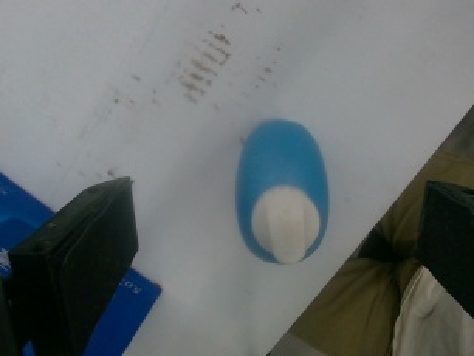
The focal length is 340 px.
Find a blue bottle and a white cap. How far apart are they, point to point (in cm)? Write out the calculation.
Blue bottle: pixel (281, 171), depth ≈ 18.1 cm
White cap: pixel (285, 215), depth ≈ 15.7 cm
Offset in the image plane ≈ 2.1 cm
Depth offset = 18.1 - 15.7 = 2.4 cm
Total distance = √(offset in the image plane² + depth offset²) = √(2.1² + 2.4²) = 3.2 cm
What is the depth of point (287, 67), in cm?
33.2
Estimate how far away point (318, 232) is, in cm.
16.9
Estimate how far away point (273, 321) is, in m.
0.37
